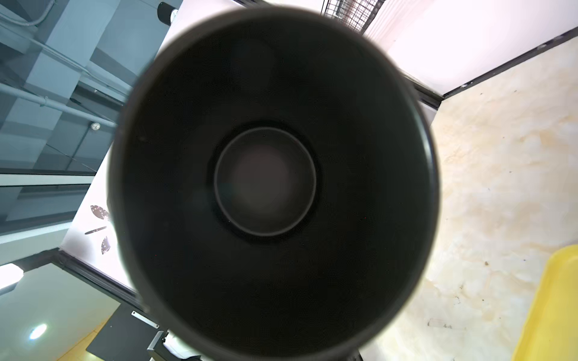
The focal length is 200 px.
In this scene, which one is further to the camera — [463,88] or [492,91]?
[463,88]

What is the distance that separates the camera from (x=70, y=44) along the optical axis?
164.5 centimetres

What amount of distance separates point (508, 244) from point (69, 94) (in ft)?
9.044

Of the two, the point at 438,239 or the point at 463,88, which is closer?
the point at 438,239

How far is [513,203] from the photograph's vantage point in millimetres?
324

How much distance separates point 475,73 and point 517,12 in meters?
0.165

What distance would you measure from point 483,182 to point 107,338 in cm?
116.6

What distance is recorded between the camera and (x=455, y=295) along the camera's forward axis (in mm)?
343

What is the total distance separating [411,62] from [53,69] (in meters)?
2.470

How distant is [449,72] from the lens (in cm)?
58.8

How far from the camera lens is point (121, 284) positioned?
68.7cm

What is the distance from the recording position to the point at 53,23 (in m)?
1.518

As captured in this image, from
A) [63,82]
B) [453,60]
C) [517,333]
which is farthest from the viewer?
[63,82]

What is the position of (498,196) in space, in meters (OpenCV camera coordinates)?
(0.379, 0.041, 0.350)

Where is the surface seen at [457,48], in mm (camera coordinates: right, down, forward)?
(458, -297, 522)

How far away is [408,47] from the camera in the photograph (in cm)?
59.5

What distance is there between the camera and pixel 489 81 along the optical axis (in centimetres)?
49.0
